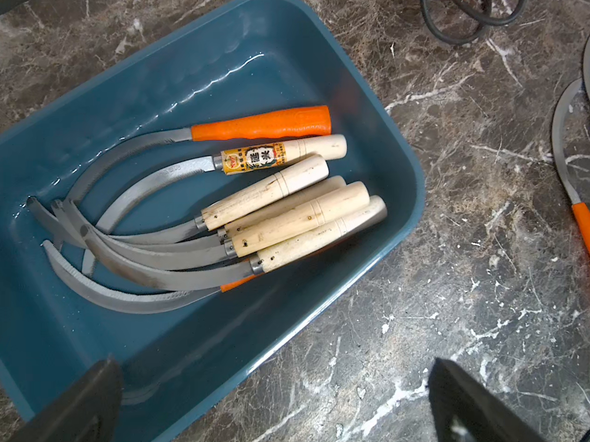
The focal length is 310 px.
The 3D distance between the teal storage box at pixel (26, 330) and pixel (515, 66) comes to 58 cm.
The segment joining pixel (473, 268) and pixel (327, 31) has a length of 28 cm.
Measured from the camera, the closer of pixel (353, 138) and pixel (327, 31) is pixel (327, 31).
Between pixel (243, 7) and pixel (3, 189), the distance is 26 cm.
The teal storage box at pixel (26, 330) appears at a camera distance of 24 cm.
Taking depth into account, pixel (353, 138) and pixel (39, 266) are 32 cm apart.
Between pixel (3, 189) and pixel (473, 268), the lens is nearest to pixel (3, 189).
The z-distance from the camera to pixel (39, 266) is 28 cm.
